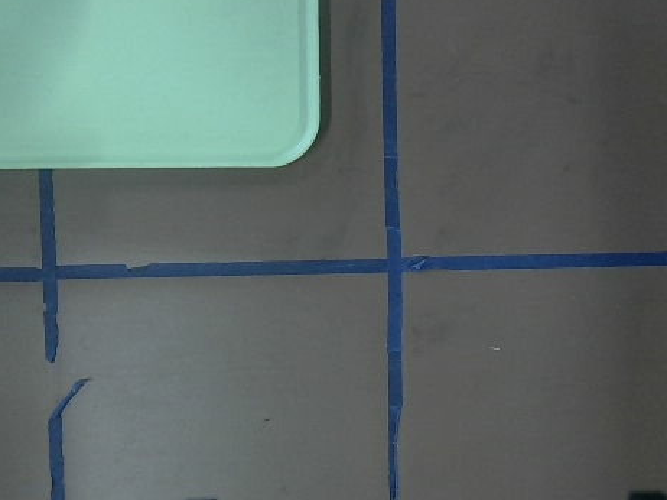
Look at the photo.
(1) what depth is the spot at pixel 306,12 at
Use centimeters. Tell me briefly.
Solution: Around 47.1 cm.
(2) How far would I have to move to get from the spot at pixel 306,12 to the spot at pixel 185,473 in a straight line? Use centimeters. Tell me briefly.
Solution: Estimated: 34.1 cm.
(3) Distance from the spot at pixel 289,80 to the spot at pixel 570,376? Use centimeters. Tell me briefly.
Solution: 29.4 cm or so.
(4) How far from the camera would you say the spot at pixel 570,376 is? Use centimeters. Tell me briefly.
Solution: 48.1 cm from the camera.
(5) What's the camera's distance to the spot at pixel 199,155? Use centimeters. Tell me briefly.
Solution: Somewhere near 48.0 cm.
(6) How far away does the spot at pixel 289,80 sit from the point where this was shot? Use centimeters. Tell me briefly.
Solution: Estimated at 47.5 cm.
